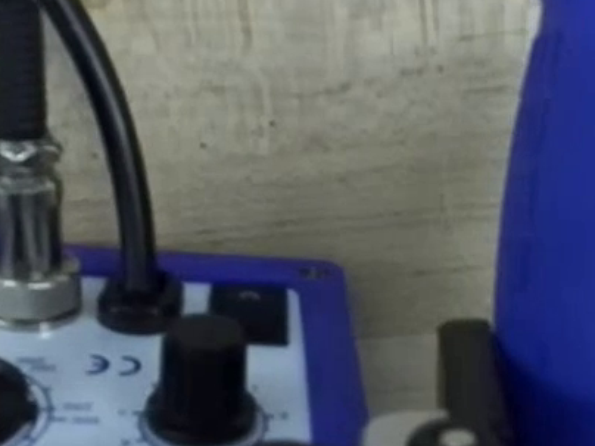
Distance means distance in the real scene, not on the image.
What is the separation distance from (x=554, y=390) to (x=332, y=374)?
0.059 meters

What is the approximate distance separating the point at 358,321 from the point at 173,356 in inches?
3.02

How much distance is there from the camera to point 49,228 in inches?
7.94

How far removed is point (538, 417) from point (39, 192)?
0.329 feet

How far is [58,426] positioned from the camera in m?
0.176

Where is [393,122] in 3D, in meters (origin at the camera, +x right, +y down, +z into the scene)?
(0.020, -0.021, 0.225)

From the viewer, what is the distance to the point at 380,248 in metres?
0.237

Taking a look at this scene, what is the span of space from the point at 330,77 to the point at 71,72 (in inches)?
1.98

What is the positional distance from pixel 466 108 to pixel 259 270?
0.054 m

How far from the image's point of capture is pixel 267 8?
0.705 feet

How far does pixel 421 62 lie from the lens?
22.0 cm

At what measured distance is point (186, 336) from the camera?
17.5 centimetres

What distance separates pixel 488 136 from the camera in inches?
8.92

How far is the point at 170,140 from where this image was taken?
8.87 inches

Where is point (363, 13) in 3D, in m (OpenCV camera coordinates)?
(0.013, -0.041, 0.216)

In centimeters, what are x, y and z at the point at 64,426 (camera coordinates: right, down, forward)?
(-3.7, 3.3, 17.6)

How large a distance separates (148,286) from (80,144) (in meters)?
0.036

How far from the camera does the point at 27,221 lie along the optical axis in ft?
0.651
